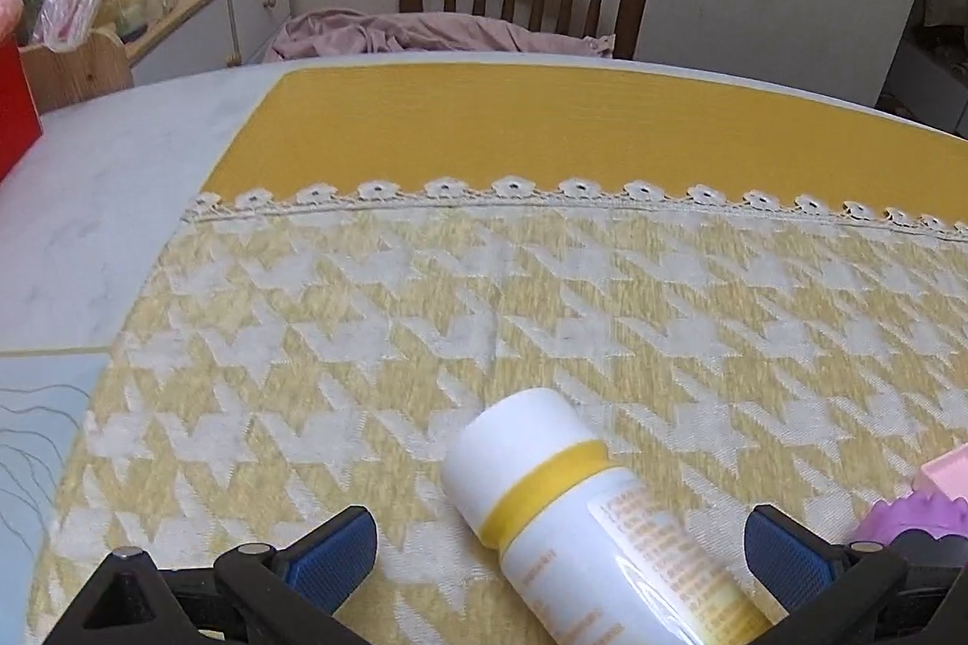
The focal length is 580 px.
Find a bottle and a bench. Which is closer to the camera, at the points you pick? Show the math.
Bottle: pixel (590, 537), depth: about 13.4 cm
Bench: pixel (101, 212), depth: about 26.3 cm
Comparison: 13.4 < 26.3
Closer to the camera: bottle
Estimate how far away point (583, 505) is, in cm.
13.8
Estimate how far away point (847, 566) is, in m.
0.095
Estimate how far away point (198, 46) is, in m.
0.508
